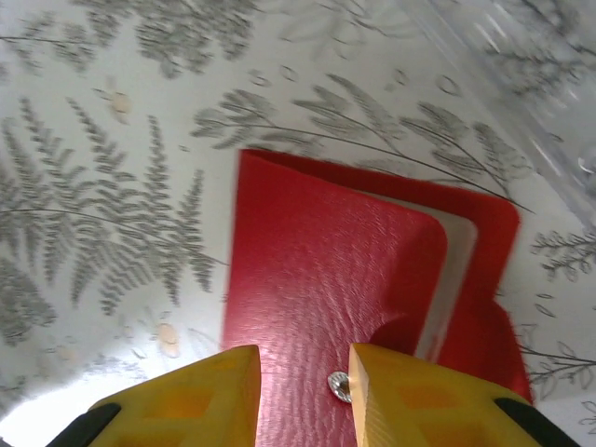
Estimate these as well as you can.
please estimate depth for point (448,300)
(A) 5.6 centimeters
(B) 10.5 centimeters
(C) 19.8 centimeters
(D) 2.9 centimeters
(B)

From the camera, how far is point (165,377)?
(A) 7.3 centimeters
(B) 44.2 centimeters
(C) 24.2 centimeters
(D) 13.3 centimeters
(A)

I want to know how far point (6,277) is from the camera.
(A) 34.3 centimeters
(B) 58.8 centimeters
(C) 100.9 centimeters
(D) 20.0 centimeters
(D)

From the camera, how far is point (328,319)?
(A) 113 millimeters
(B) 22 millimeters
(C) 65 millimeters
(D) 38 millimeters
(A)

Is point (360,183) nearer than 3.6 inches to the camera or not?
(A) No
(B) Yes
(A)

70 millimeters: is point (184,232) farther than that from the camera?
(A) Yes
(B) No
(A)

